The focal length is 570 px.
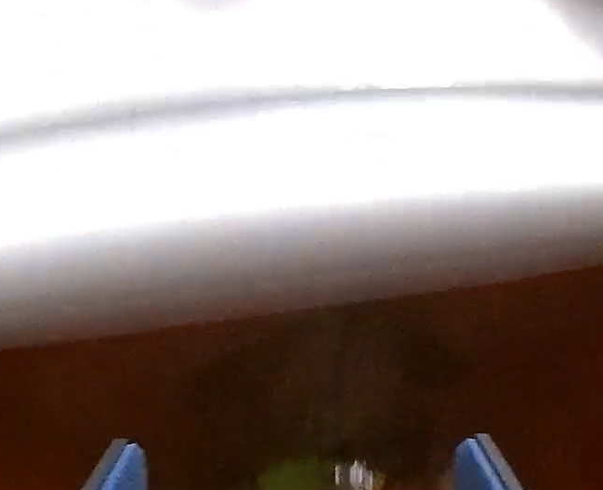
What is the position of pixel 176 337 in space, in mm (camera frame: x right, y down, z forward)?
(-50, 36, 219)

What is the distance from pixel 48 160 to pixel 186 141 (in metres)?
0.045

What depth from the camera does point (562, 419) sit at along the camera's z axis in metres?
0.335

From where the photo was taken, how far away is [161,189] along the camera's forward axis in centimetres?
16.0

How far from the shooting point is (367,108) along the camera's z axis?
0.190 meters

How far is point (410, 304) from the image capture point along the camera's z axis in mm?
229

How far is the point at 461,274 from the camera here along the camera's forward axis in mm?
171

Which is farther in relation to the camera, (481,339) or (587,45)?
(481,339)

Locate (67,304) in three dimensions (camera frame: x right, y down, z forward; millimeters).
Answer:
(-66, 15, 150)

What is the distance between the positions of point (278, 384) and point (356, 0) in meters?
0.180

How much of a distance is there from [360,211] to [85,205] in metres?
0.079

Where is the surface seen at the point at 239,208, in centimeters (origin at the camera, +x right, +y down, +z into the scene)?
(-1.7, -1.0, 15.8)

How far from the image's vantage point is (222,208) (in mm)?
157

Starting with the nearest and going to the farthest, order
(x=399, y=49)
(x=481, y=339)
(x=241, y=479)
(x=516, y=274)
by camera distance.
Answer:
(x=516, y=274), (x=399, y=49), (x=481, y=339), (x=241, y=479)

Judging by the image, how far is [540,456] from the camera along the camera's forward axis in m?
0.364

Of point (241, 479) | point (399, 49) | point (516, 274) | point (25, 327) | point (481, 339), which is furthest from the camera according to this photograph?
point (241, 479)

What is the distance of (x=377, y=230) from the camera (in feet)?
0.528

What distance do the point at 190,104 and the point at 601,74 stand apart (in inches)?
6.68

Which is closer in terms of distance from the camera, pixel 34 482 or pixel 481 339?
pixel 34 482

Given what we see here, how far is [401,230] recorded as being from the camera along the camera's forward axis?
162mm

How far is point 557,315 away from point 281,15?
0.619 feet

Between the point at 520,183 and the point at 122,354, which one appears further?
the point at 122,354

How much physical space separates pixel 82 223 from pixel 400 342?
155mm
